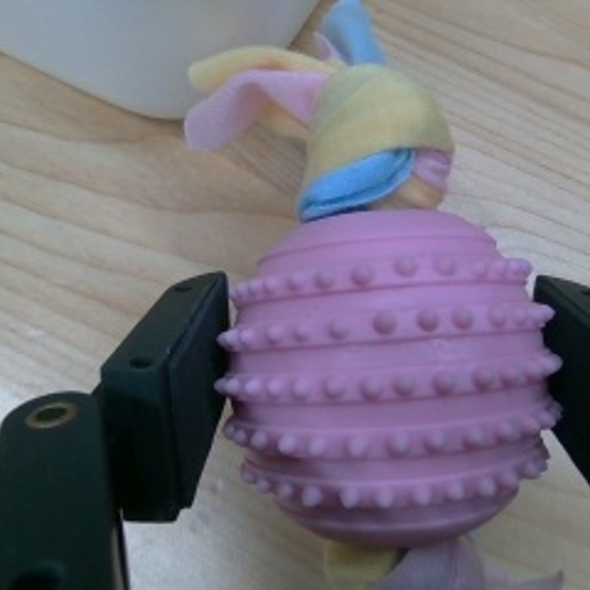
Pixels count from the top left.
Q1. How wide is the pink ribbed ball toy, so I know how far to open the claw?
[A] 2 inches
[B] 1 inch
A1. [A] 2 inches

